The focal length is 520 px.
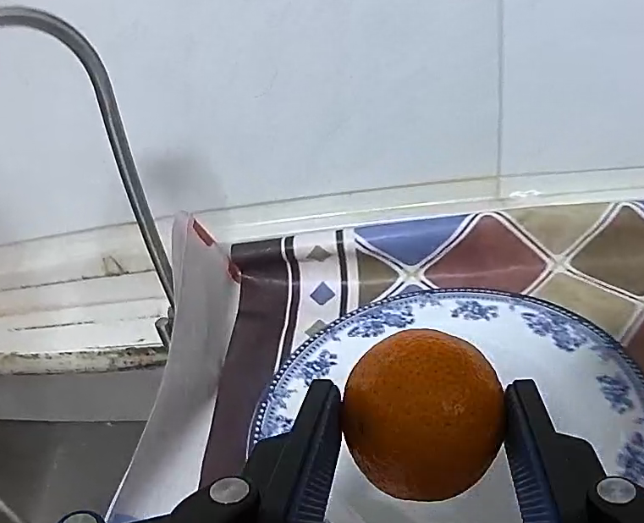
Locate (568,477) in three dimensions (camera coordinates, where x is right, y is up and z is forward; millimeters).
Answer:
(39, -36, 73)

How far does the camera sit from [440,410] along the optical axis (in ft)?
0.32

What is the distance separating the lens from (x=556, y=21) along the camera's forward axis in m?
0.29

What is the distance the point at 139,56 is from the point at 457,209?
24.4cm

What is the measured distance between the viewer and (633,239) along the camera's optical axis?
1.097ft

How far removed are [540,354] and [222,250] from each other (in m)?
0.22

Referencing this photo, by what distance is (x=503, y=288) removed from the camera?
1.131ft

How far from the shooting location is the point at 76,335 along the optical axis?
1.265 feet

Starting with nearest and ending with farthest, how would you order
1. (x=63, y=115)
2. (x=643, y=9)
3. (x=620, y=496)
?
1. (x=620, y=496)
2. (x=643, y=9)
3. (x=63, y=115)

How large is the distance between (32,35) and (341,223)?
0.27 metres

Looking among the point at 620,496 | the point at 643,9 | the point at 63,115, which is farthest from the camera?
the point at 63,115

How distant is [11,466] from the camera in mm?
308

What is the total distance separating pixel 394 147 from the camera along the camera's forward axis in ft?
1.14

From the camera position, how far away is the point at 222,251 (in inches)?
13.97

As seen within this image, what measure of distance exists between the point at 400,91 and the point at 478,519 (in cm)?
25.7

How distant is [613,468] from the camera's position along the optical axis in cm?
20.8

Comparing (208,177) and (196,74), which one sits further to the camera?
(208,177)

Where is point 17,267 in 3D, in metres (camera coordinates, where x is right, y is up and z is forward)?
(-0.274, -0.005, 0.406)

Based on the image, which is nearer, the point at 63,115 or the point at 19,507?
the point at 19,507

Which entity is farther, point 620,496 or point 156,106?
point 156,106

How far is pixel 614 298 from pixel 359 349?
0.18 metres

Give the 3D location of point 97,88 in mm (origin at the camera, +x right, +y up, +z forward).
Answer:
(-113, 83, 230)

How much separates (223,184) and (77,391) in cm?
18.9
